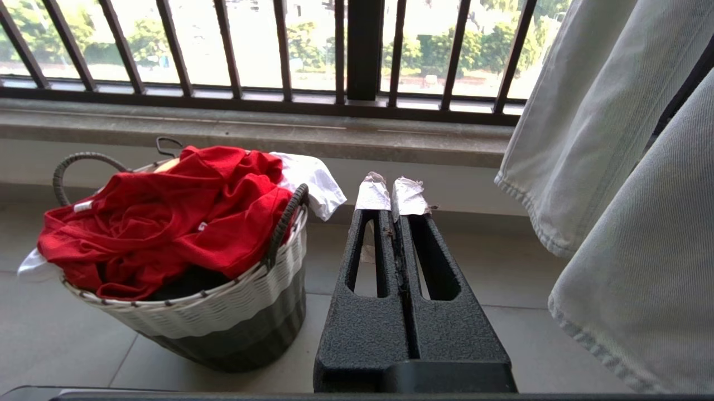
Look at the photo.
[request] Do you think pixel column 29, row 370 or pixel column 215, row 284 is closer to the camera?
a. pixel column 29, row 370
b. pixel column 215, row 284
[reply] b.
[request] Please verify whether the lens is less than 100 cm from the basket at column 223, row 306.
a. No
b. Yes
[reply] b.
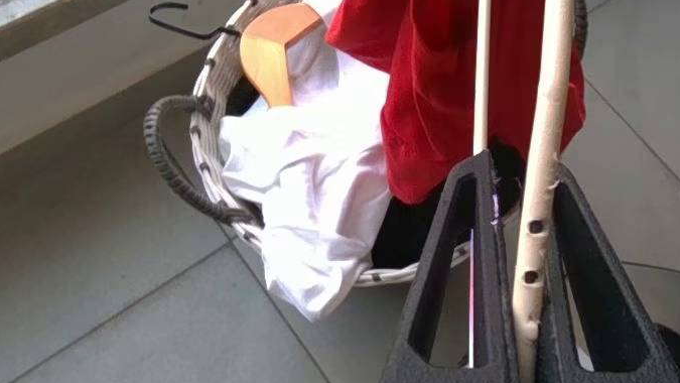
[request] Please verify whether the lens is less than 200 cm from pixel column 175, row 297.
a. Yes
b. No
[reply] a.
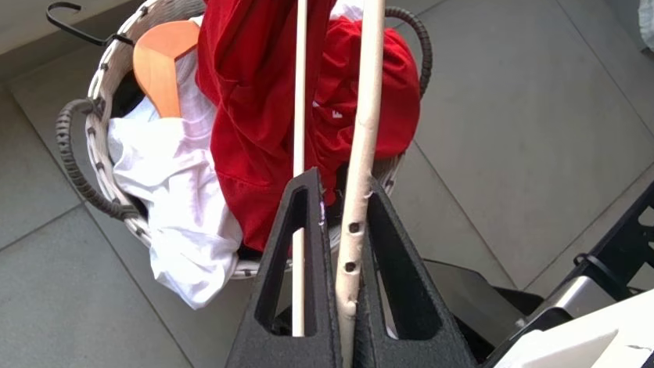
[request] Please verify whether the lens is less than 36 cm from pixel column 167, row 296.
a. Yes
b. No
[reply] b.
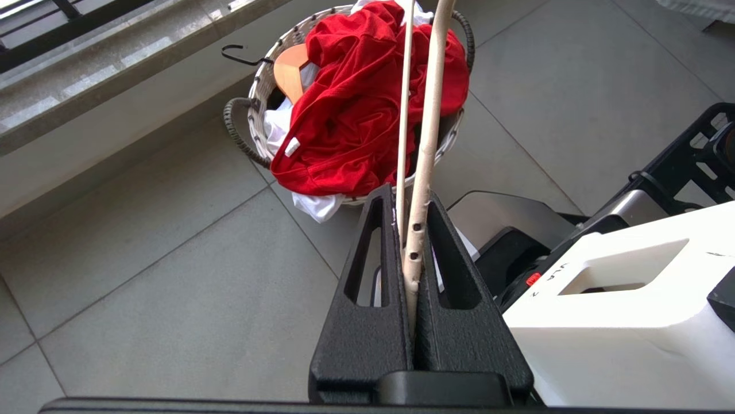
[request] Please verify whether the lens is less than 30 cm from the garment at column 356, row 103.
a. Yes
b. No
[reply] b.
